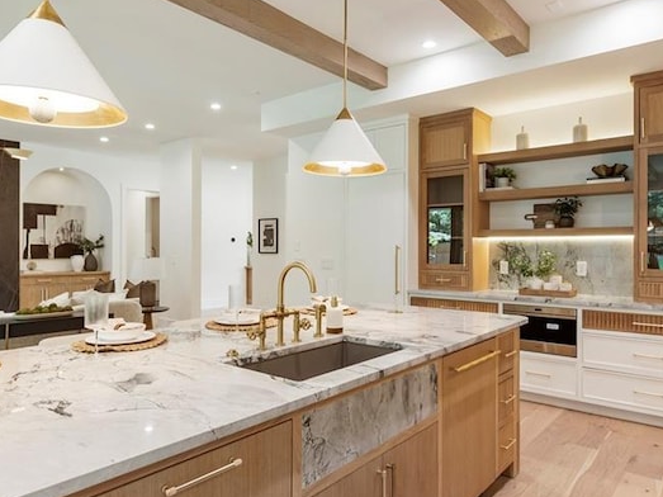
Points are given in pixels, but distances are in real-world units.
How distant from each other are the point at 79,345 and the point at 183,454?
102 centimetres

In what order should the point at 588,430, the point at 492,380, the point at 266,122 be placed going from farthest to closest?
the point at 266,122 > the point at 588,430 > the point at 492,380

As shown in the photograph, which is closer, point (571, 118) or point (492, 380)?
point (492, 380)

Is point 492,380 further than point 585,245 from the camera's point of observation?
No

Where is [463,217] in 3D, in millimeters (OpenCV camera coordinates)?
(1261, -297, 4447)

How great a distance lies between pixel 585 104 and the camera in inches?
163

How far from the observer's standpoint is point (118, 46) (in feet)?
12.1

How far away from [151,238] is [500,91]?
793cm

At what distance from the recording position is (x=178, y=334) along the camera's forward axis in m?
2.11

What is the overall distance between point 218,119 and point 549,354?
439 cm

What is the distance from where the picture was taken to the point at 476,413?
2184mm

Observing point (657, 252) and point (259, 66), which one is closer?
point (657, 252)

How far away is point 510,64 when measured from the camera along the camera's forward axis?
137 inches

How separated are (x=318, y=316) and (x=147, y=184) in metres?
7.60

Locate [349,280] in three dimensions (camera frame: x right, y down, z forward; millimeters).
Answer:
(189, 339, 4932)

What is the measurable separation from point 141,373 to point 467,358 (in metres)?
1.35

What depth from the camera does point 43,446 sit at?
3.09 ft

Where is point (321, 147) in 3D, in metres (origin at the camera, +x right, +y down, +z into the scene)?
(-0.05, -0.51, 2.36)

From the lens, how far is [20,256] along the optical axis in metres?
7.43

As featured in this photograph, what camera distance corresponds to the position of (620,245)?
156 inches

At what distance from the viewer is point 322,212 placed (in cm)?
527

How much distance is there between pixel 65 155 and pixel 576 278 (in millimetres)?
7589

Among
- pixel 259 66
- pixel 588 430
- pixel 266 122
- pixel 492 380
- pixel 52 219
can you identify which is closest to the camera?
pixel 492 380
